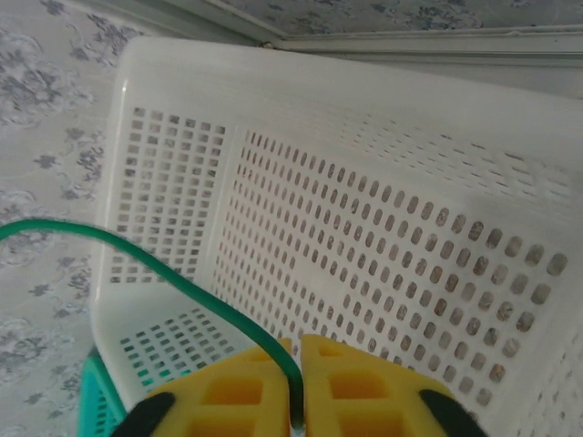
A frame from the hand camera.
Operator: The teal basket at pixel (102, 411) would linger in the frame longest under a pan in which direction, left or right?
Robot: left
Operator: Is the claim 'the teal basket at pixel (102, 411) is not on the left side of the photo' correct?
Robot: no
